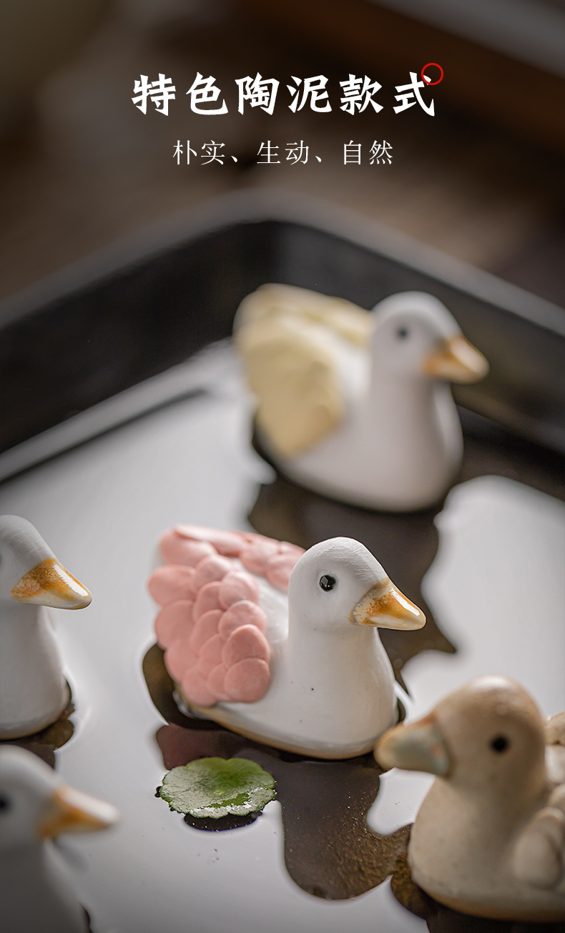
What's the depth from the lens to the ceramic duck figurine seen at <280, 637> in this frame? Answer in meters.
0.244 meters.
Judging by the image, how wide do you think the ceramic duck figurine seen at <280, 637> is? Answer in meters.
0.032 meters.
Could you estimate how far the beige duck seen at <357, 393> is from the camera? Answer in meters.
0.295 meters.
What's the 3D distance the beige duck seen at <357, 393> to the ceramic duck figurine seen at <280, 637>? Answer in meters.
0.065 meters.
